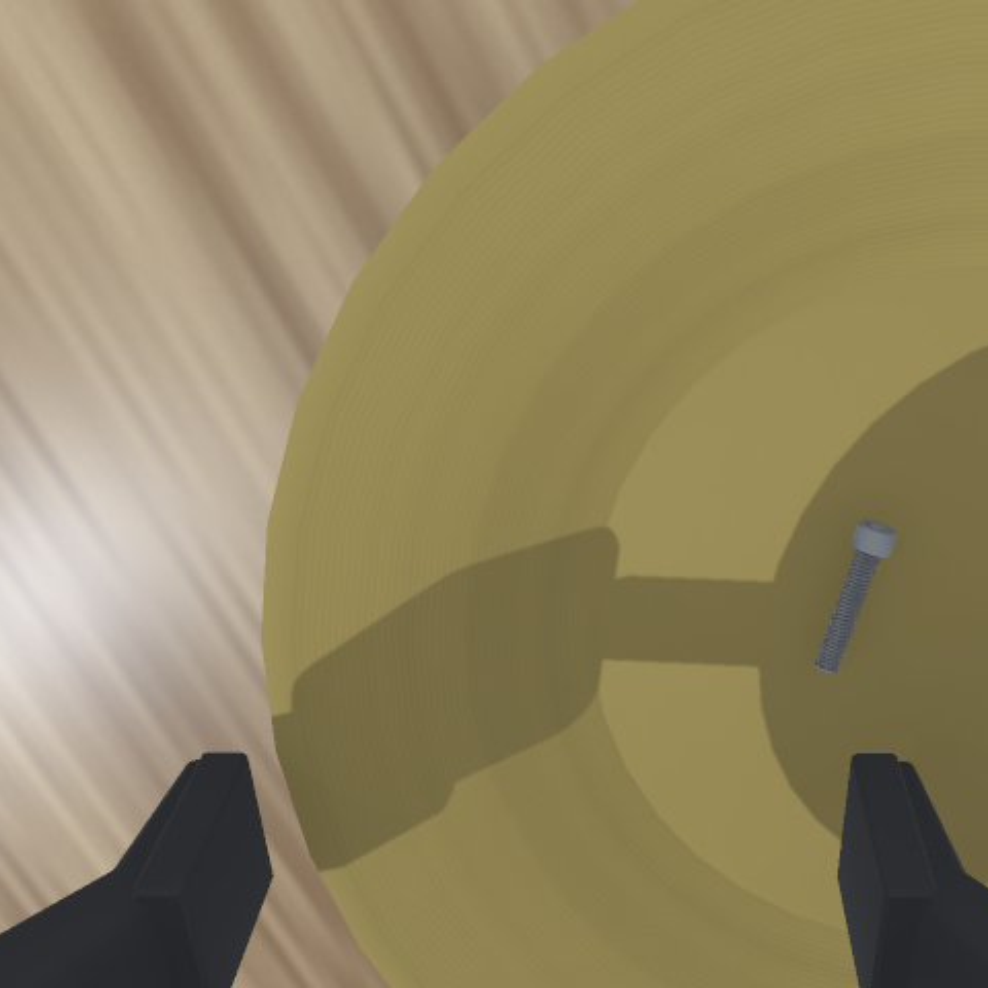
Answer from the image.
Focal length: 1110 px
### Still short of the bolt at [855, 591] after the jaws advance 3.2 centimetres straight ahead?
No.

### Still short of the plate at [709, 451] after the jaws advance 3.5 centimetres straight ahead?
No.

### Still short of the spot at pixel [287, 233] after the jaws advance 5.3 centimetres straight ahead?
No.

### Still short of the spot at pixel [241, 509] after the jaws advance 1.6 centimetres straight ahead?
Yes.

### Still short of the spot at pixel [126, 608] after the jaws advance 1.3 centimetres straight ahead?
Yes.

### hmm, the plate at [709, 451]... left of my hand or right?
Right.

